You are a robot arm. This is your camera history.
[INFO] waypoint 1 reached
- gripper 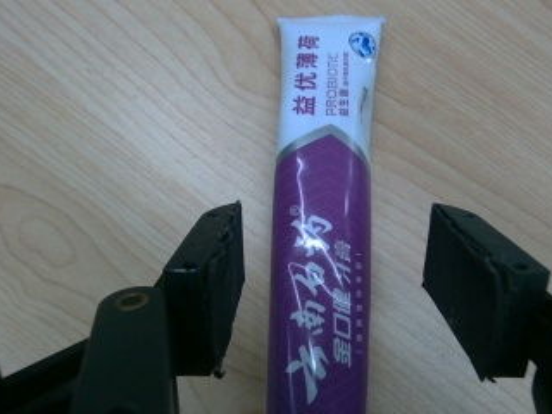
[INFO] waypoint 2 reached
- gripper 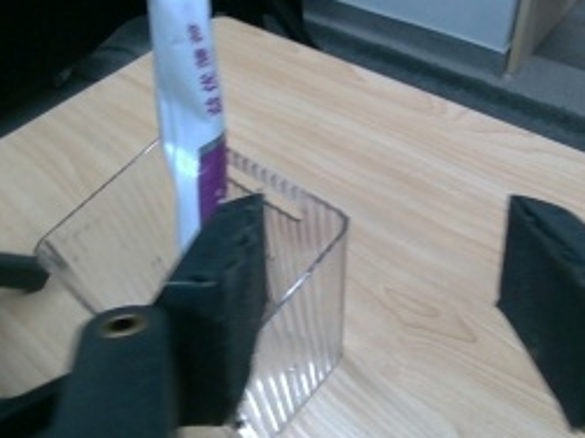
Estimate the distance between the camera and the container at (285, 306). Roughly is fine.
190 mm
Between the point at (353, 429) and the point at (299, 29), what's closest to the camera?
The point at (353, 429)
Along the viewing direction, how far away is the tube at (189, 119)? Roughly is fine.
226 mm
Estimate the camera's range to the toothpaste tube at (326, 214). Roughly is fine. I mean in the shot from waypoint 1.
102 mm
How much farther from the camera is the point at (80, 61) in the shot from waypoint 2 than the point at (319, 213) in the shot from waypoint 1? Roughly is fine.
1541 mm
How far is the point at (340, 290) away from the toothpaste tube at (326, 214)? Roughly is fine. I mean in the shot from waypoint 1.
21 mm
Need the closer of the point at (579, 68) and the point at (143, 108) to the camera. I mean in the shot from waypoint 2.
The point at (143, 108)
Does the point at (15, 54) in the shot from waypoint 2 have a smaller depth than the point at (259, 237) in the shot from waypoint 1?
Nope
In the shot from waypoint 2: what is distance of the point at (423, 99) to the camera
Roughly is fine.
429 mm
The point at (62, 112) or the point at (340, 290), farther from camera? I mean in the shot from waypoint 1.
The point at (62, 112)
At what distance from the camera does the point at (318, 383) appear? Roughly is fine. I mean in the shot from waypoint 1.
90 mm
